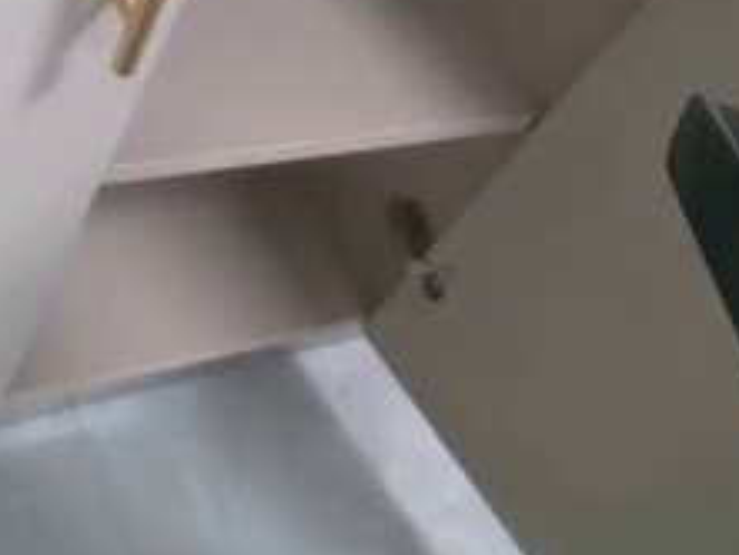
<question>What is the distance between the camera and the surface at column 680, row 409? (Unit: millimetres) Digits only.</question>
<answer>835</answer>
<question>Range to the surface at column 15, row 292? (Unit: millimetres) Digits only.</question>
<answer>640</answer>
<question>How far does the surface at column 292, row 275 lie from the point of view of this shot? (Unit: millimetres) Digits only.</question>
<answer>1013</answer>
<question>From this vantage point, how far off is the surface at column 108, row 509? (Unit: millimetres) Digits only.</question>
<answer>938</answer>
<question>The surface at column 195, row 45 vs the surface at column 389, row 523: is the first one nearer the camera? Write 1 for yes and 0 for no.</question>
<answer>1</answer>
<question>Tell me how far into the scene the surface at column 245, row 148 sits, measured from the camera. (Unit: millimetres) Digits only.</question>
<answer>687</answer>
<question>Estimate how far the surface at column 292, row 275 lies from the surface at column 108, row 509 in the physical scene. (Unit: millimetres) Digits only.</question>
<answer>265</answer>
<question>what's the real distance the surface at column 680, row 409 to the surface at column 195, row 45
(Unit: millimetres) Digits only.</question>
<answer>433</answer>
